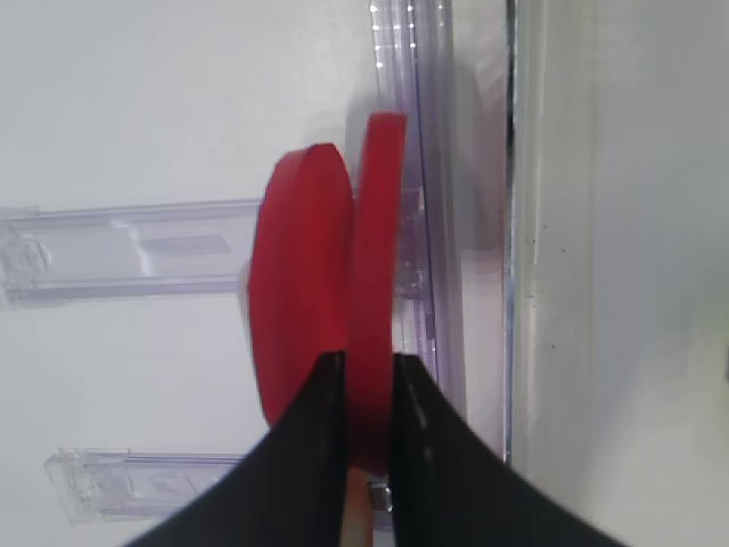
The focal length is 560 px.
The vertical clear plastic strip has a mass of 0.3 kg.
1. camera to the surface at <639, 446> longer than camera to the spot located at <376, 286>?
Yes
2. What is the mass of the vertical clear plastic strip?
0.3 kg
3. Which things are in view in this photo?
Red pieces, a dark part of the gripper, clear plastic strips and a pale surface are in view.
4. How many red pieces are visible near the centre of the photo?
There are two red pieces.
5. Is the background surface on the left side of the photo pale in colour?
Yes, it is pale.
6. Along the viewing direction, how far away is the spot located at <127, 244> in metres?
0.207 m
